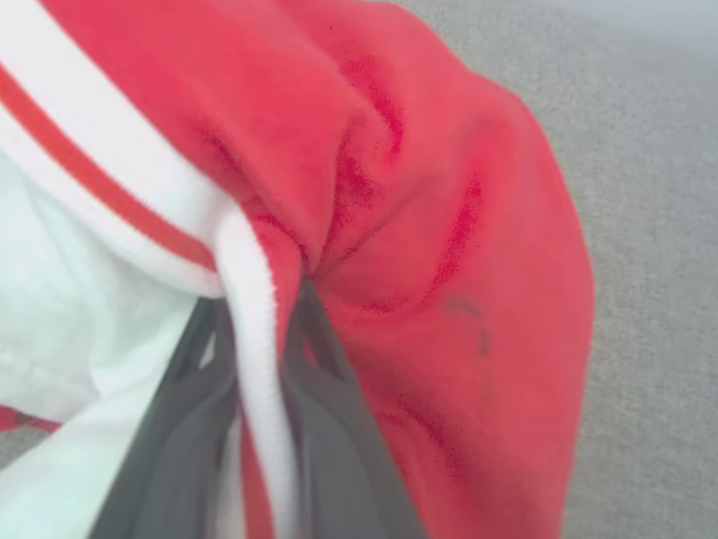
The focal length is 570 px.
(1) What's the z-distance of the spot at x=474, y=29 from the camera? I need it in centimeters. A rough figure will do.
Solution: 30 cm.
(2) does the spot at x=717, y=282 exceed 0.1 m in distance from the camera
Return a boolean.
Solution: True
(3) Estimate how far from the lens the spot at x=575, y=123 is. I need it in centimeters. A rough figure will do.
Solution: Its depth is about 27 cm.
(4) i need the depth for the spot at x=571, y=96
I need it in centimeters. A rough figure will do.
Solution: Somewhere near 28 cm.
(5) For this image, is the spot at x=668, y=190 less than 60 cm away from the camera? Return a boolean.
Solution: True
